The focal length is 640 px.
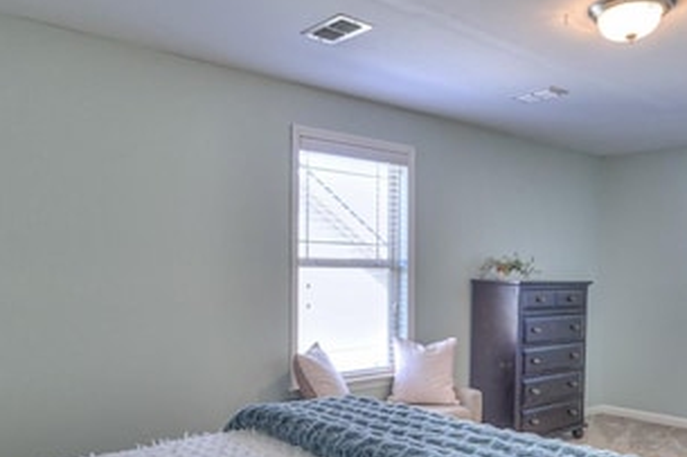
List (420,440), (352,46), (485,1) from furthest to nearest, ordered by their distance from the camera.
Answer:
(352,46) → (485,1) → (420,440)

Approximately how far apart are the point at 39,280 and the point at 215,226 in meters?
0.94

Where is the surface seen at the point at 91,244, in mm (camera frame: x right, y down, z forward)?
(-1223, 87, 3192)

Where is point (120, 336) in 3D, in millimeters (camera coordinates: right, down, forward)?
(-1115, 552, 3249)

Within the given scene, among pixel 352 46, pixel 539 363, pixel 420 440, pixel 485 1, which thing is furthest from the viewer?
pixel 539 363

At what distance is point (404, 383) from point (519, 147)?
7.78 ft

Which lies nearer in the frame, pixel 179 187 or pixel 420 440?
pixel 420 440

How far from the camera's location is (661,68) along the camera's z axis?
142 inches

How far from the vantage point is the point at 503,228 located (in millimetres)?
5183

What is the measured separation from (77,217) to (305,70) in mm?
1471

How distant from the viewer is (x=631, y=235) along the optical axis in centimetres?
593

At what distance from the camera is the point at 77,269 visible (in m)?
3.15

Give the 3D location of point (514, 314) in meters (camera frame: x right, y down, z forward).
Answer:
(1.23, 0.62, 4.50)

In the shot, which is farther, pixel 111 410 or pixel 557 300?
pixel 557 300

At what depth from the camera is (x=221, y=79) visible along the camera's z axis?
3.70 meters

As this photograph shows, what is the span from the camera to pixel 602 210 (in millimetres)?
6150

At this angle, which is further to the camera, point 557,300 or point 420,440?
point 557,300

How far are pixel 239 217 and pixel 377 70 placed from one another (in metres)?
1.14

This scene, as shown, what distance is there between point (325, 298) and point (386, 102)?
1378mm

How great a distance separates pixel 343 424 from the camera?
6.95 feet

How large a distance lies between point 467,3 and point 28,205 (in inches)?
85.4

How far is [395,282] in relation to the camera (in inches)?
177

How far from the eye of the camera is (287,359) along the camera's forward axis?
385cm
